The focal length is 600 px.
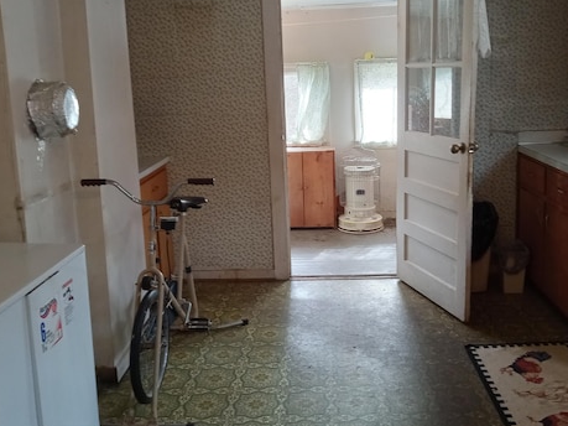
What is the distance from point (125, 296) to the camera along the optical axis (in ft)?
9.67

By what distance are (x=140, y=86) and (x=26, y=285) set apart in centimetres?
247

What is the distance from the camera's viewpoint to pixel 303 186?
5.76 meters

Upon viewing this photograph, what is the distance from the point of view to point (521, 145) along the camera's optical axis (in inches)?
147

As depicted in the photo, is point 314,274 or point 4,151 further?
point 314,274

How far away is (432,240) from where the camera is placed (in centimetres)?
353

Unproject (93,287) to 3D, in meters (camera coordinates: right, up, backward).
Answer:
(-0.86, -0.34, -2.75)

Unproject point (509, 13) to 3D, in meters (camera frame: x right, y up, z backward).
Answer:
(1.40, 1.24, -3.60)

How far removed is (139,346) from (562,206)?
2.24m

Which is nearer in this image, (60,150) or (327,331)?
(60,150)

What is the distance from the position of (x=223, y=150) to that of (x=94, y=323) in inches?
62.4

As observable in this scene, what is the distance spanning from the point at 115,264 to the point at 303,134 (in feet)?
12.1

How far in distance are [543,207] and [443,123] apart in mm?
772

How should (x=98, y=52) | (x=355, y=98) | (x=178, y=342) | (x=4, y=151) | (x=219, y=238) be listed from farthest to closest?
(x=355, y=98) → (x=219, y=238) → (x=178, y=342) → (x=98, y=52) → (x=4, y=151)

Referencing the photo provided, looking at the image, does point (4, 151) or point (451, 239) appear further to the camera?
point (451, 239)

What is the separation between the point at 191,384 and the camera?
2.80 metres

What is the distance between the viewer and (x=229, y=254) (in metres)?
4.15

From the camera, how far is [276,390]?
2718mm

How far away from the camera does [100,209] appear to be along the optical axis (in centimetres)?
268

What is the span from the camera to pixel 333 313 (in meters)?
3.54

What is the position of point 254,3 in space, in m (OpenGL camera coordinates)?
(-0.19, 1.34, -3.76)

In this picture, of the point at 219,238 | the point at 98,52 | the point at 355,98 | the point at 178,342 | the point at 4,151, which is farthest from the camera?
the point at 355,98

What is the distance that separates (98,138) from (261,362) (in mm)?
1324
